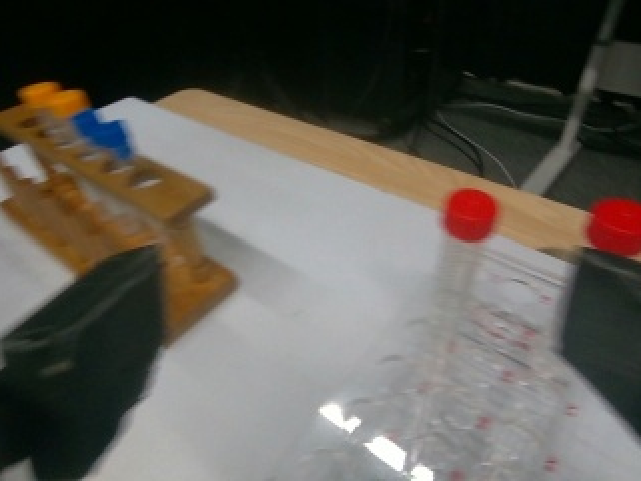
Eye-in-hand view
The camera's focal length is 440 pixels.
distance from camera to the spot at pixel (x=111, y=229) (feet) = 1.1
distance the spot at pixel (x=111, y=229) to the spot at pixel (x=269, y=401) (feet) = 0.6
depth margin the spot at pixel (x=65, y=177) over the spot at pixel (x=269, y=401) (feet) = 0.5
